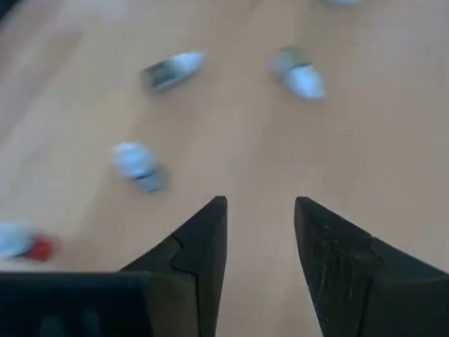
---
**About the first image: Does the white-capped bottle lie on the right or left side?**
right

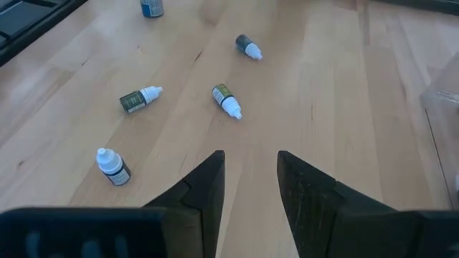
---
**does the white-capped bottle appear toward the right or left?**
left

